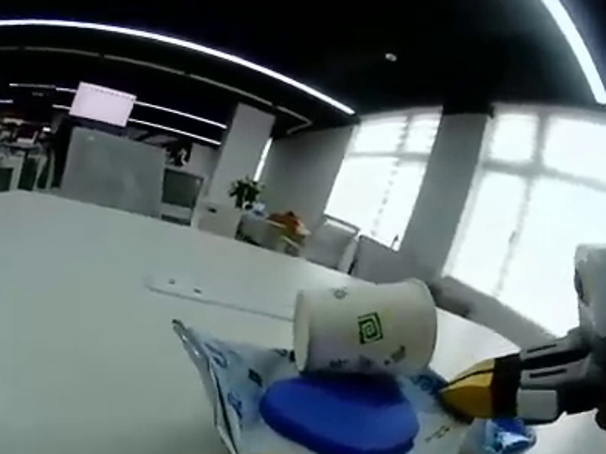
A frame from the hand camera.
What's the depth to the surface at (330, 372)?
Depth: 19.7 cm.
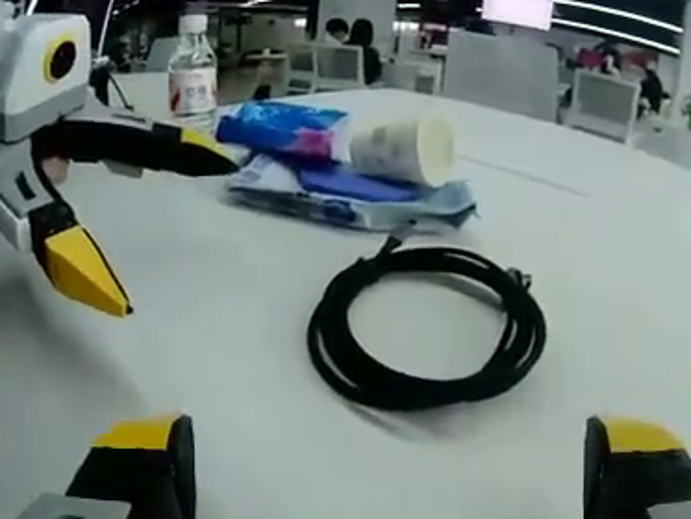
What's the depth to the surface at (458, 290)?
Depth: 24.1 cm.
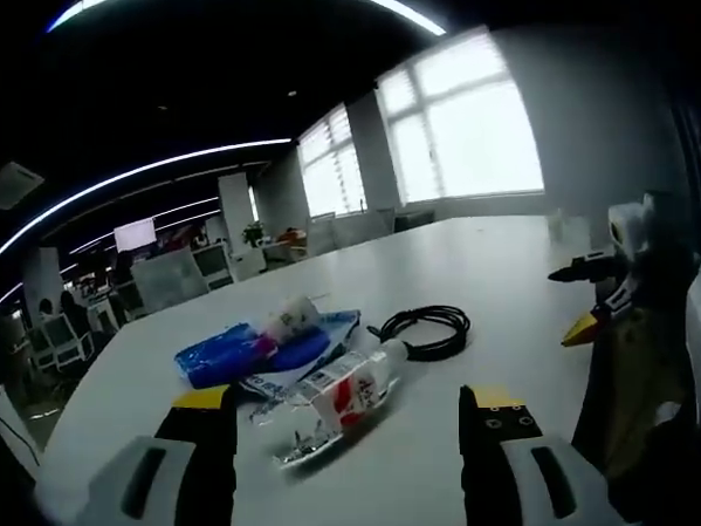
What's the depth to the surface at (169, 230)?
Depth: 466.7 cm.
